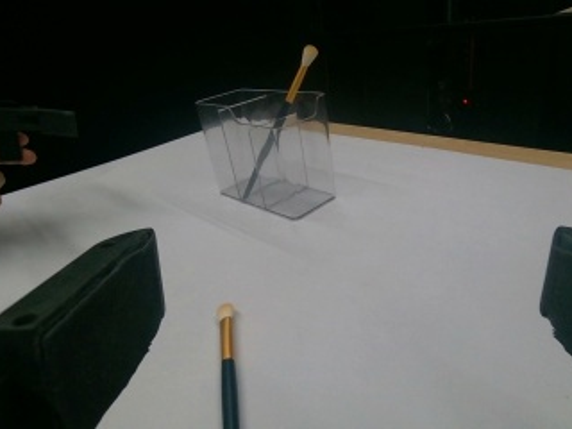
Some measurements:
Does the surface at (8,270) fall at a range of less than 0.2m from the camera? No.
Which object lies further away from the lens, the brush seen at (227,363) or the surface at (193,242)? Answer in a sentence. Between the surface at (193,242) and the brush seen at (227,363), the one that lies farther from the camera is the surface at (193,242).
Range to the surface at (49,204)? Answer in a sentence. From the lens, the surface at (49,204) is about 0.492m away.
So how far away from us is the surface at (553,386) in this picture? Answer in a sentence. Looking through the camera, the surface at (553,386) is about 0.171m away.
